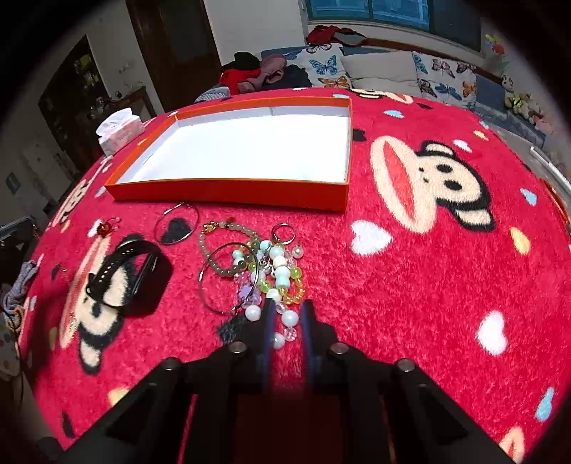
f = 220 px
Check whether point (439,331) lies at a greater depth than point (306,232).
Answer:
no
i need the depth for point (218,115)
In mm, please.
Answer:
approximately 299 mm
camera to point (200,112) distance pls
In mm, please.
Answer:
approximately 300 mm
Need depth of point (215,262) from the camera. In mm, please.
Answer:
approximately 155 mm
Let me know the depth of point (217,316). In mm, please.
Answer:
approximately 131 mm
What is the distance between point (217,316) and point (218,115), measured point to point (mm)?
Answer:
approximately 315 mm
